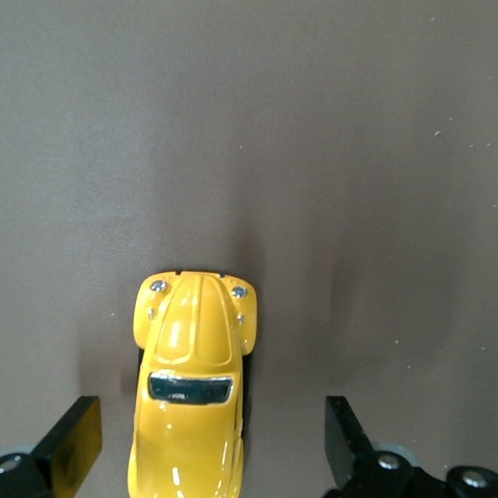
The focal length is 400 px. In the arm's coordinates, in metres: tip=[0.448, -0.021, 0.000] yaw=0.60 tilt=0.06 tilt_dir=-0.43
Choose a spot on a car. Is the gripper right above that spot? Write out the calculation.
Car: at (195, 316)
Spot straight below the gripper: (213, 405)
Offset right in the picture: about -0.005 m
Offset up in the picture: about 0.041 m
Picture right, in the arm's axes = (cos(yaw), sin(yaw)) = (cos(0.60), sin(0.60)) = (0.825, 0.565)
Picture up, in the arm's axes = (-sin(yaw), cos(yaw)) = (-0.565, 0.825)
Move = offset right * picture right + offset up * picture up = -0.005 * (0.825, 0.565) + 0.041 * (-0.565, 0.825) = (-0.027, 0.031) m
Target = tip + move = (0.448, -0.021) + (-0.027, 0.031) = (0.421, 0.010) m
Distance to move = sqrt((-0.027)^2 + 0.031^2) = 0.041 m
Lined up (within 0.02 m)? 0.041 >= 0.02, so no
